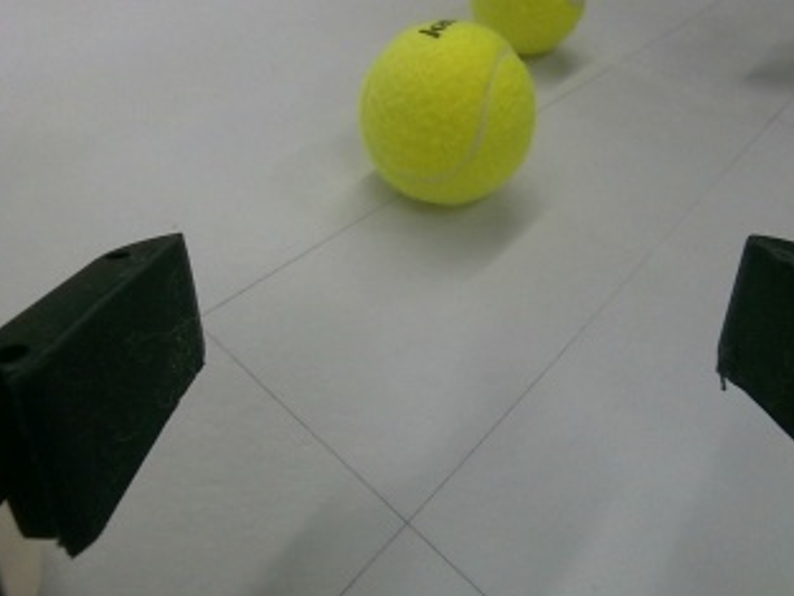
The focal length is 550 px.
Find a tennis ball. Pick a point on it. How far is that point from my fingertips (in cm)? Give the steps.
Where the fingertips would meet: pixel (450, 280), depth ≈ 10.8 cm
Tennis ball: pixel (447, 102), depth ≈ 17.9 cm
Ahead = object depth - fingertip depth = 17.9 - 10.8 = 7.1 cm
Right of the fingertips ≈ 0.2 cm
Down from the fingertips ≈ -6.1 cm
Distance = √(ahead² + right² + down²) = √(7.1² + 0.2² + (-6.1)²) = 9.4 cm
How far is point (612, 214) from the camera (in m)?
0.232
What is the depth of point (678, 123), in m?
0.294
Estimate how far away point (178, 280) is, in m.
0.087
